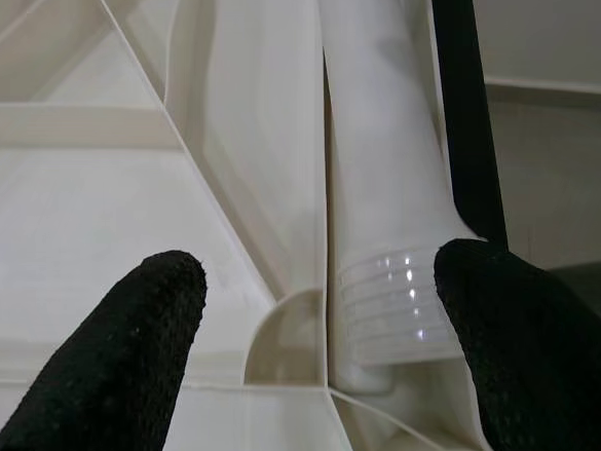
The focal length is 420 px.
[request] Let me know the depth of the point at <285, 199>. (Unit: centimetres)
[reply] 18.9
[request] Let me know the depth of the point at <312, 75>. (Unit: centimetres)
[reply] 20.7
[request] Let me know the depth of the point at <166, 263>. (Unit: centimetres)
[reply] 9.0
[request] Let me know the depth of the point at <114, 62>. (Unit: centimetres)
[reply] 20.4
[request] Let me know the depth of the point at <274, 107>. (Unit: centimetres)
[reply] 20.3
